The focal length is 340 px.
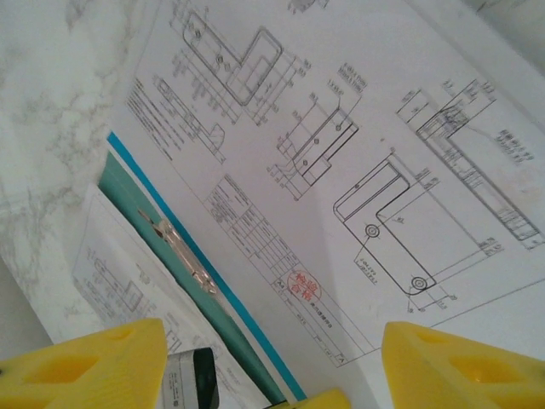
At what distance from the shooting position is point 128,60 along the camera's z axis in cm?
25.0

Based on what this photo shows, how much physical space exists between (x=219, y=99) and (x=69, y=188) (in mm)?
261

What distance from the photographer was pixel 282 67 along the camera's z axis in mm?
178

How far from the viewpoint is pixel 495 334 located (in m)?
0.16

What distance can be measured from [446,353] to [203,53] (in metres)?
0.20

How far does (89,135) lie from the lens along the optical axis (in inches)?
12.44

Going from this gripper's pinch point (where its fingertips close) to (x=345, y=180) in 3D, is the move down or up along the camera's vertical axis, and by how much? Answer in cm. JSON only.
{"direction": "up", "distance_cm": 5.0}

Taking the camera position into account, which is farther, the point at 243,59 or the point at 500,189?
the point at 243,59

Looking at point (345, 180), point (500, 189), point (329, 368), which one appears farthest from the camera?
point (329, 368)

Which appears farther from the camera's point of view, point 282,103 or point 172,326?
point 172,326

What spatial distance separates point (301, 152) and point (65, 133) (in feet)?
0.92

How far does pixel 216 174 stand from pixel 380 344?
150mm

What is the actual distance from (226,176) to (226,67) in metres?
0.07

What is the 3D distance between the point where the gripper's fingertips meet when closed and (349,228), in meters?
0.10

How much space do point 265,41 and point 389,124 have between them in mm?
81

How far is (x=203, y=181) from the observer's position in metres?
0.24

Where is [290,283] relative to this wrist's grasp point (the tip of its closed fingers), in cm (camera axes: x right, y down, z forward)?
(1.2, 1.5, 13.1)

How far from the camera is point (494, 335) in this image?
0.16m

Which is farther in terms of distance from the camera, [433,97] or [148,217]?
[148,217]

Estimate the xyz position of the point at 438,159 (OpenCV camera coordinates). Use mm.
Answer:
(74, -21, 149)

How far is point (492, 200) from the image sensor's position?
0.466 feet

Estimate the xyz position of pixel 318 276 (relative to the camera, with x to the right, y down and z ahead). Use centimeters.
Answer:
(2.9, 4.3, 20.9)

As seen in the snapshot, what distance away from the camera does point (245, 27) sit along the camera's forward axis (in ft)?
0.60

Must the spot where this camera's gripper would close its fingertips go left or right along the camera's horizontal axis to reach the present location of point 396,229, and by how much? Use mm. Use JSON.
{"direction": "right", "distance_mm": 63}

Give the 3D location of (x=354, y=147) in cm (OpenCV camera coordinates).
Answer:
(4.2, -3.0, 17.0)

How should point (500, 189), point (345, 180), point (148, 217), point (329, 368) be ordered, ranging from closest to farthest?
1. point (500, 189)
2. point (345, 180)
3. point (329, 368)
4. point (148, 217)

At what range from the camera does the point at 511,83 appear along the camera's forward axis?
0.415ft
